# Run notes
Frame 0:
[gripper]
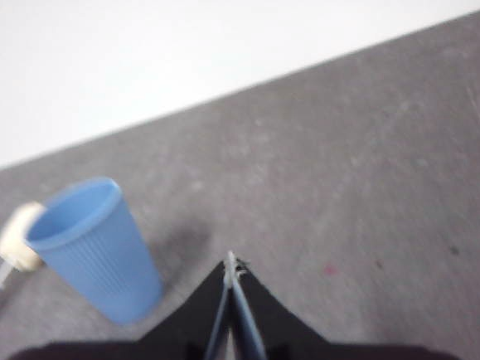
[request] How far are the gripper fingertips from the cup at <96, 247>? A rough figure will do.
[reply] 179 mm
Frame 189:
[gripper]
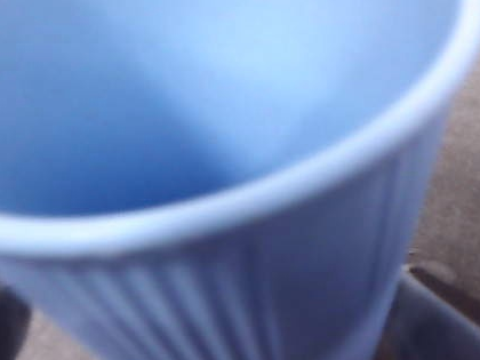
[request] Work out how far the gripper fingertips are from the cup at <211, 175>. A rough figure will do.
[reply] 24 mm
